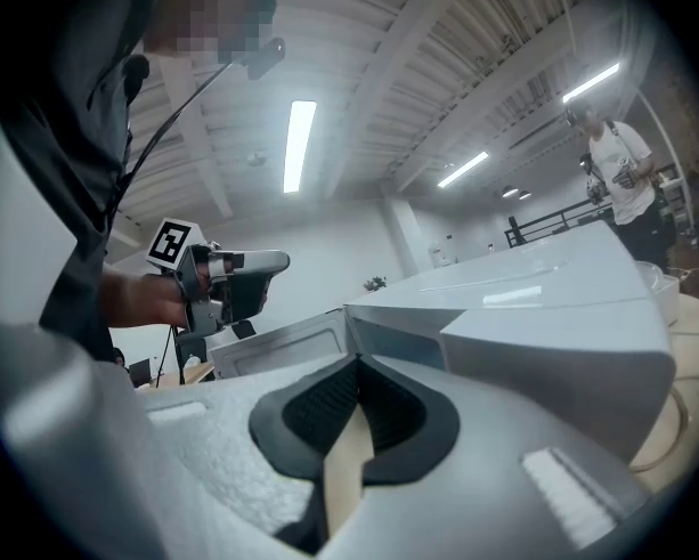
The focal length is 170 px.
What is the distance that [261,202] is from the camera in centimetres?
262.4

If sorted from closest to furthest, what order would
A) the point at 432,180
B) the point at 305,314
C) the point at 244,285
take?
the point at 244,285
the point at 305,314
the point at 432,180

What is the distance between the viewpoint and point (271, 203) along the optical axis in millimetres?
2679

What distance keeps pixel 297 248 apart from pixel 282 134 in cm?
165.4

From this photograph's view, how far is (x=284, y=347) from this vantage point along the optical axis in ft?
1.186

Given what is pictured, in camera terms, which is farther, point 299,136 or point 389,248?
point 389,248

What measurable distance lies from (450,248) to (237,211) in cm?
451.0

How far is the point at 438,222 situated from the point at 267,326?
4162 millimetres

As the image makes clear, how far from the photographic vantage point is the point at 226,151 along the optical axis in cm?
145.8

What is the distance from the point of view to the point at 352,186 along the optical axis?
3160 mm

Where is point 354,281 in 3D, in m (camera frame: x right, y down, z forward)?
(0.078, 0.020, 2.939)

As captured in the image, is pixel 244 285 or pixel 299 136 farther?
pixel 299 136

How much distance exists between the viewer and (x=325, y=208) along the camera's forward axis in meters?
2.963

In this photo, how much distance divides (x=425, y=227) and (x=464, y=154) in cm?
185.9

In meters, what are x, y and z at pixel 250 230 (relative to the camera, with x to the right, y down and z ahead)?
(-1.625, -0.784, 2.551)

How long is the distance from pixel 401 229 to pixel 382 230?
1.243 ft

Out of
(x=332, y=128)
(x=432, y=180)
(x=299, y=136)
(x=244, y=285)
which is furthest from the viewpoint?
(x=432, y=180)

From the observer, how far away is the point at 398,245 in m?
3.340

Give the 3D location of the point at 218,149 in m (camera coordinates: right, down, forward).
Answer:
(-1.505, -1.438, 1.390)

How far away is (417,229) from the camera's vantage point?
3256mm

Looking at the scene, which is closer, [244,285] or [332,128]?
[244,285]

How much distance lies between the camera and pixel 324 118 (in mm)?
1475

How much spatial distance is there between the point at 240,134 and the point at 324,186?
1509 mm
